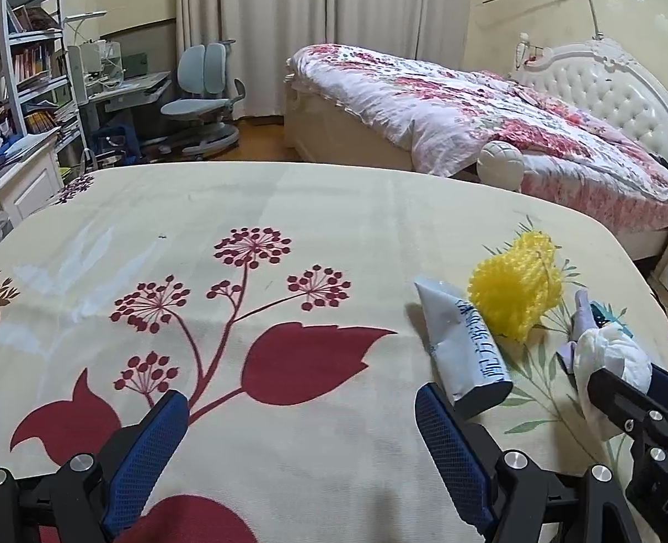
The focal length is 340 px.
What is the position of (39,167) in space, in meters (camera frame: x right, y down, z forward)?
(-0.949, -0.380, 0.764)

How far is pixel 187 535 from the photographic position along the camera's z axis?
0.095 meters

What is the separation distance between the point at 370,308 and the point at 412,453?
9.2 centimetres

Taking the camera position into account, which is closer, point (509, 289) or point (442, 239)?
point (509, 289)

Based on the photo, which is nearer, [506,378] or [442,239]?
[506,378]

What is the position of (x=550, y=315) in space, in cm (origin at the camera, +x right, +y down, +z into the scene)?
(16.1, 2.8, 21.2)

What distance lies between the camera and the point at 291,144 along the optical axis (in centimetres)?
213.5

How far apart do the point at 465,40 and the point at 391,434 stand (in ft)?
11.725

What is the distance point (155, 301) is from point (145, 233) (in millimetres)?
91

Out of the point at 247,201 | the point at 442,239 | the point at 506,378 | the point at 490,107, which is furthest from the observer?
the point at 490,107

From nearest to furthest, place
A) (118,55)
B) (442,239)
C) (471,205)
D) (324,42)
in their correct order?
(442,239)
(471,205)
(118,55)
(324,42)

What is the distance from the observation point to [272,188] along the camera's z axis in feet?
1.057

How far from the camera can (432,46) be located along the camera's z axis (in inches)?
99.07

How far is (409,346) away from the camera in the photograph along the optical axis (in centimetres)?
18.3

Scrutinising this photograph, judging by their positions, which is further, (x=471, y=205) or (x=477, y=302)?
(x=471, y=205)

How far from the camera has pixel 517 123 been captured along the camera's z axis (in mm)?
677

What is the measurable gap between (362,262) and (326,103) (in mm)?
1170

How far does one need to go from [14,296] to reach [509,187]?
71.2cm

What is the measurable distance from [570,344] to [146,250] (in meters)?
0.317

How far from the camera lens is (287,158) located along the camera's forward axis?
2.048 meters

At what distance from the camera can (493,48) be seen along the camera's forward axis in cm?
246.7

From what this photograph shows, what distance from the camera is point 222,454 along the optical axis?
127 mm

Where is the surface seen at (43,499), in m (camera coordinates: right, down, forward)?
(-0.067, 0.052, 0.043)
